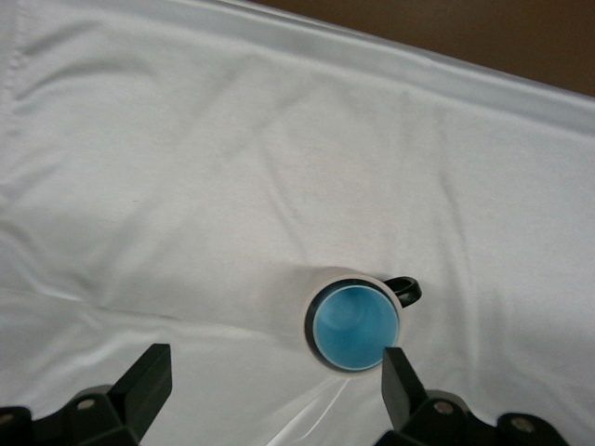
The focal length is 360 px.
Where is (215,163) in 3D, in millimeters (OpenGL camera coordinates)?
(-94, 71, -398)

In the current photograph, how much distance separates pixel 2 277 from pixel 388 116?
460mm

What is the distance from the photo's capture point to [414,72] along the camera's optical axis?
0.404m

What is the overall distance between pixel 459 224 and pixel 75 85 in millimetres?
454

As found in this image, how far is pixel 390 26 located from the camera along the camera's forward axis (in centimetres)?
40.1

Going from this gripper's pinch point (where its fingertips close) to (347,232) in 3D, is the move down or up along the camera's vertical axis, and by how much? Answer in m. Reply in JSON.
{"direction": "up", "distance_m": 0.056}

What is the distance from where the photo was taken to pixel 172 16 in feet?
1.294

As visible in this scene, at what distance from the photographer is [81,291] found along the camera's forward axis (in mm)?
393

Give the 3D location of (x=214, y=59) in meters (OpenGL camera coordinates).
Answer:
(-0.095, 0.186, -0.397)

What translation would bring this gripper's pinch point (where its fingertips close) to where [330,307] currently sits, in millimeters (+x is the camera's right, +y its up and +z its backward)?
(43, -24, -224)

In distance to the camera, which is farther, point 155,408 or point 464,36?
point 464,36

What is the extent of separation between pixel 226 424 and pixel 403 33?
480 millimetres

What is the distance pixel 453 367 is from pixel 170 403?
321 mm

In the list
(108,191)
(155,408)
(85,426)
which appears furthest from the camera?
(108,191)

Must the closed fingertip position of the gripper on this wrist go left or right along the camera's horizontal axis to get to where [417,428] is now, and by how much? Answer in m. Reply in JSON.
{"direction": "right", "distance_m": 0.041}

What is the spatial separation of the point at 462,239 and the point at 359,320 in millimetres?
150

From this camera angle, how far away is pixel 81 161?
1.288 feet

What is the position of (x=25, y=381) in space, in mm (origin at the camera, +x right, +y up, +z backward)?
(-300, -168, -390)

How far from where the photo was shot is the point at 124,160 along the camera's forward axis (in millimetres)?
394

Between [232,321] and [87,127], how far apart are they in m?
0.267

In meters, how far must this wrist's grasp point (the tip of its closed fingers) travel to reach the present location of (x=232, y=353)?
0.257

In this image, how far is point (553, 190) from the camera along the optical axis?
0.412 metres

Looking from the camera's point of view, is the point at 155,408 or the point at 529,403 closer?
the point at 155,408

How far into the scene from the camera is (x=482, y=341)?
1.346 ft

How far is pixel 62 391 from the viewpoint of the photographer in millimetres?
392

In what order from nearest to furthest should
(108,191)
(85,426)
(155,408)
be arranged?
(85,426) → (155,408) → (108,191)

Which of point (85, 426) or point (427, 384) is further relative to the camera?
point (427, 384)
